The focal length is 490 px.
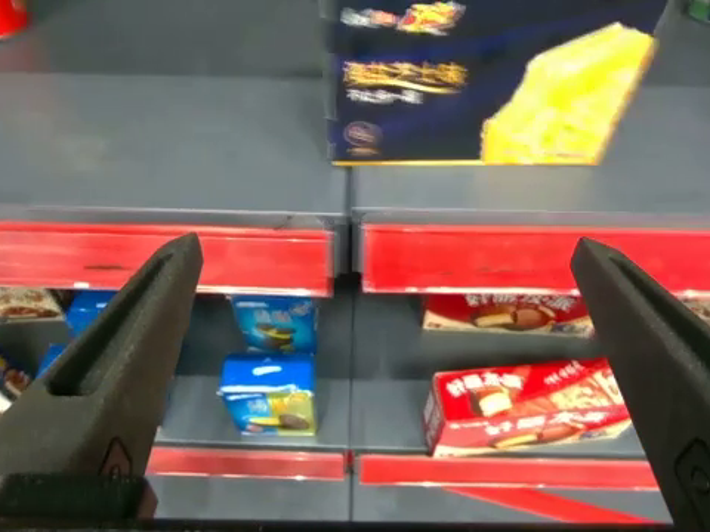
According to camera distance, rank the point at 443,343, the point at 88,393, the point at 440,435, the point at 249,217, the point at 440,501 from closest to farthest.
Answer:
1. the point at 88,393
2. the point at 249,217
3. the point at 440,435
4. the point at 443,343
5. the point at 440,501

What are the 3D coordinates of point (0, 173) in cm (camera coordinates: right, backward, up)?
(-22.4, -30.1, 5.8)

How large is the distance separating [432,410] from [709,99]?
36.9cm

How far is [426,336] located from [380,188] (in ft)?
1.35

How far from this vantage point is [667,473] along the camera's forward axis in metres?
0.09

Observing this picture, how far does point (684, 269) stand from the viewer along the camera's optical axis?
253 mm

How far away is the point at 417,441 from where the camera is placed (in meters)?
0.56

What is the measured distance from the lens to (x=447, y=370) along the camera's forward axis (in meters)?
0.62

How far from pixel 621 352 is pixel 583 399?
440mm

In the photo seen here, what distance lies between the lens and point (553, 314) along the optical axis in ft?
2.00

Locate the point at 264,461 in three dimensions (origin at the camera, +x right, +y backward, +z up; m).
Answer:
(-0.107, -0.562, -0.229)

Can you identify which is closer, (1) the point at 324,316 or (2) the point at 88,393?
(2) the point at 88,393

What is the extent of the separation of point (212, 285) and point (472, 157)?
16.2cm

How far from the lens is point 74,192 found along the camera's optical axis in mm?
295

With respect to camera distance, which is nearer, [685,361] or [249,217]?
[685,361]

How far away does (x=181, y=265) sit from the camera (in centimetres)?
10.7

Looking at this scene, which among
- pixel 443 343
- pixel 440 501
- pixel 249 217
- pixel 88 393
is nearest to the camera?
pixel 88 393

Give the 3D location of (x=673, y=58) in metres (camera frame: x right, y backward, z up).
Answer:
(0.230, -0.344, 0.150)

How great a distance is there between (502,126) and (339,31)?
10.0 centimetres

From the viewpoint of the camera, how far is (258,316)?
0.55 meters

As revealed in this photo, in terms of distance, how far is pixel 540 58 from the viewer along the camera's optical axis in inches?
8.99

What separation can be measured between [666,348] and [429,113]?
7.52 inches

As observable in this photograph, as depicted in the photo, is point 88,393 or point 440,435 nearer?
point 88,393
